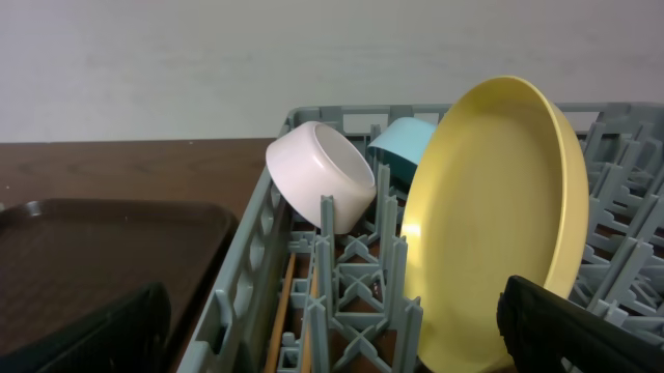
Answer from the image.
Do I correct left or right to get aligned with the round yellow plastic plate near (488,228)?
Should be right.
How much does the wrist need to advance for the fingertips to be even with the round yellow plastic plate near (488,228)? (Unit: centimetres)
Roughly 12 cm.
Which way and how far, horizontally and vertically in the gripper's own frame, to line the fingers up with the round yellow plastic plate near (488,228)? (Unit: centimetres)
Shift 11 cm to the right and 5 cm down.
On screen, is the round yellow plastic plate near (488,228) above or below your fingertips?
The round yellow plastic plate near (488,228) appears above the fingertips in the frame.
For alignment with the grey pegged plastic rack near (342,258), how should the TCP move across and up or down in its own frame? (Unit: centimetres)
To line the gripper up with the grey pegged plastic rack near (342,258) in its own frame, it should move 1 cm to the right and 13 cm down.
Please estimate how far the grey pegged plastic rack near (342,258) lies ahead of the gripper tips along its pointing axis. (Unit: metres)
About 0.20 m along the axis.
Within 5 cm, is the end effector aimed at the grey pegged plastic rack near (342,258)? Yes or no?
no
